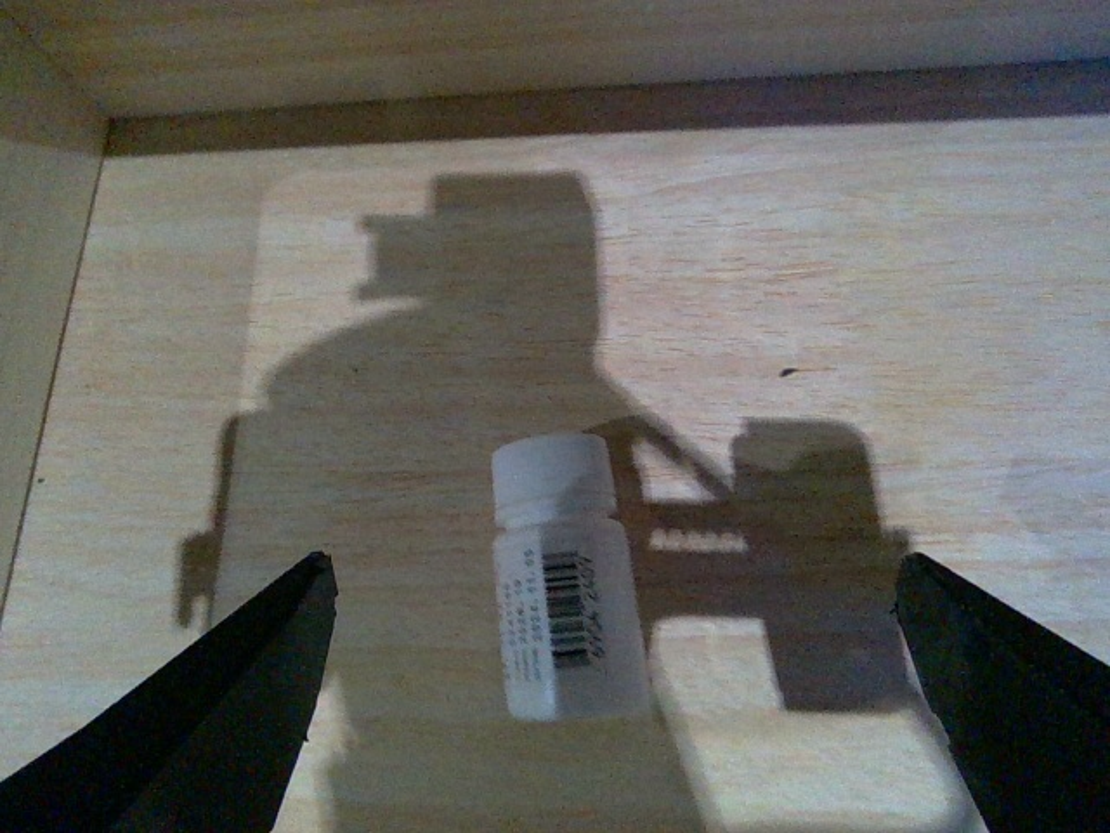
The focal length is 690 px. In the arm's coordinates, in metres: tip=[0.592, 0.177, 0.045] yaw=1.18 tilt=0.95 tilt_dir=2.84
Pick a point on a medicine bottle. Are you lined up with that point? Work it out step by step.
Medicine bottle: at (564, 582)
Spot straight below the gripper: (616, 616)
Error right in the picture ~ -0.010 m
Error up in the picture ~ 0.006 m
Picture right, in the arm's axes = (cos(yaw), sin(yaw)) = (cos(1.18), sin(1.18)) = (0.381, 0.925)
Picture up, in the arm's axes = (-sin(yaw), cos(yaw)) = (-0.925, 0.381)
Move = error right * picture right + error up * picture up = -0.010 * (0.381, 0.925) + 0.006 * (-0.925, 0.381) = (-0.009, -0.007) m
Target = tip + move = (0.592, 0.177) + (-0.009, -0.007) = (0.583, 0.170) m
Distance to move = sqrt((-0.009)**2 + (-0.007)**2) = 0.011 m
Lined up (within 0.02 m)? 0.011 < 0.02, so yes
